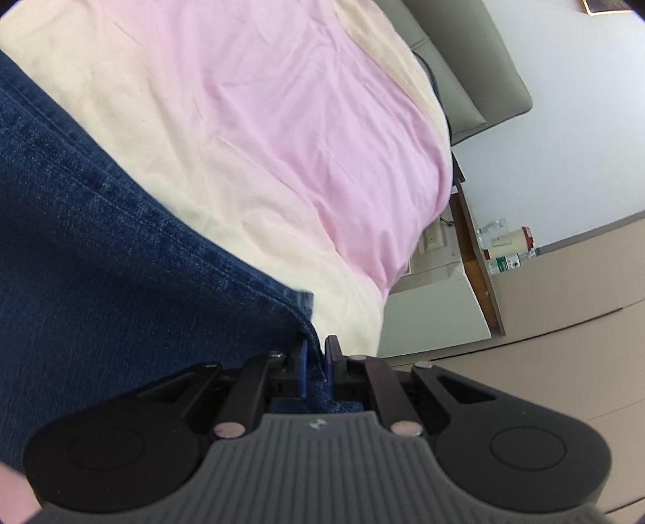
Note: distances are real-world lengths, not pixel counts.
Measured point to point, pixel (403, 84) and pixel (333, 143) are 0.244 m apart.
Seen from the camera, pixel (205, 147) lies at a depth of 0.253 m.
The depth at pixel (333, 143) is 0.374 m.
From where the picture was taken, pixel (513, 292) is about 1.267 m away.
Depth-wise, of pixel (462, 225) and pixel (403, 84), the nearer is pixel (403, 84).
